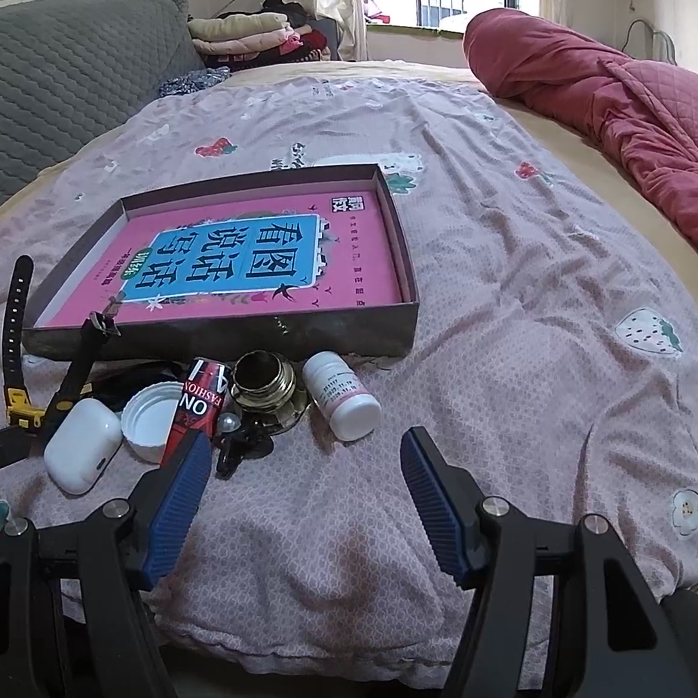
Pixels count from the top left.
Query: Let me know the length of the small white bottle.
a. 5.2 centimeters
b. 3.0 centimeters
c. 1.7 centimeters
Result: a
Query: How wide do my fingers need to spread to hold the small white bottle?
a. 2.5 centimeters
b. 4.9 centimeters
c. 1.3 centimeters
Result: a
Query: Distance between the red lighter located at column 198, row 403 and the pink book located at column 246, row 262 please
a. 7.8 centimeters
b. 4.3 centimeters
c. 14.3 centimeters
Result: c
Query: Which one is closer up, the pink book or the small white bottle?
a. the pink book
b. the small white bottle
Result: b
